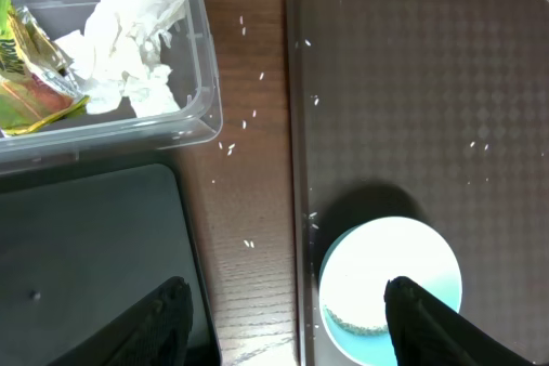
If the gripper closed right now aiming at the snack wrapper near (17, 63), on which side of the snack wrapper, from the camera's view, would the gripper close, left or right?
A: left
B: right
=> B
Moving sideways, through which edge could the snack wrapper leave the frame only after the longer trip: right or left?
A: left
B: right
=> B
